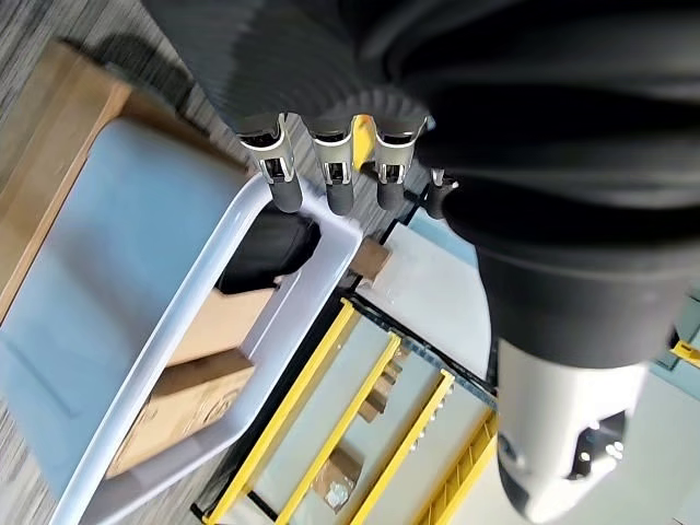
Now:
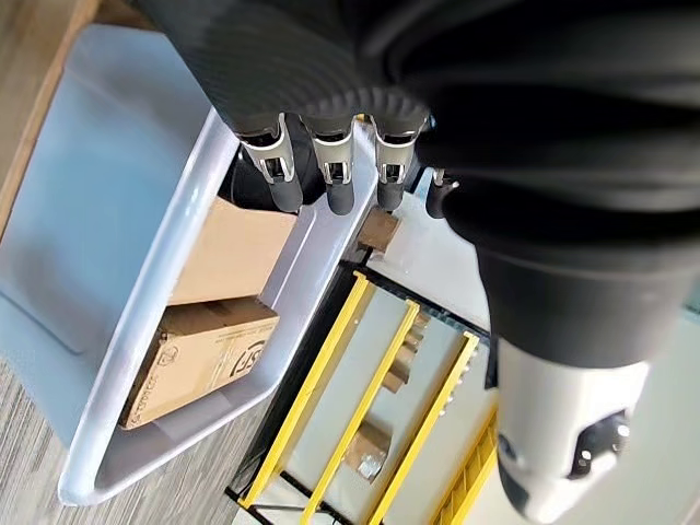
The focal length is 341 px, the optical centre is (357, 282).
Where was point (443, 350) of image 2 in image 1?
[420, 385]
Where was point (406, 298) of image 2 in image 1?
[389, 329]
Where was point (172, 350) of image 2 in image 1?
[153, 409]
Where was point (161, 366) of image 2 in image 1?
[142, 424]
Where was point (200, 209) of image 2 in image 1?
[190, 319]
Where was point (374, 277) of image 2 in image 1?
[361, 304]
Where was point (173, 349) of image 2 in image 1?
[154, 408]
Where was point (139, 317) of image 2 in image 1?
[126, 405]
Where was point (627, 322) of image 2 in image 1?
on the gripper
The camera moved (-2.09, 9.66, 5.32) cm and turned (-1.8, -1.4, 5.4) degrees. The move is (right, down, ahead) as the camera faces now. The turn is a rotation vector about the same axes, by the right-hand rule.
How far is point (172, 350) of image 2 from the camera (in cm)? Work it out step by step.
Match in image 1: (153, 409)
Lens distortion: small
With the camera's turn undone = (153, 409) rotated by (1.8, 1.4, -5.4) degrees = (178, 413)
Shift in y = 413 - 350 = 63 px
Pixels from centre = 413 - 282 = 131 px
Depth = (focal length * move down - pixels from centre * move ahead) / shift = (341 * 9.66 - 131 * 5.32) / 63 = (3294.06 - 696.92) / 63 = 2597.14 / 63 = 41.2 cm
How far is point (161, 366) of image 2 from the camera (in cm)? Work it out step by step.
Match in image 1: (142, 424)
Lens distortion: small
With the camera's turn undone = (142, 424) rotated by (1.8, 1.4, -5.4) degrees = (170, 428)
Shift in y = 428 - 366 = 62 px
Pixels from centre = 428 - 282 = 146 px
Depth = (focal length * move down - pixels from centre * move ahead) / shift = (341 * 9.66 - 146 * 5.32) / 62 = (3294.06 - 776.72) / 62 = 2517.34 / 62 = 40.6 cm
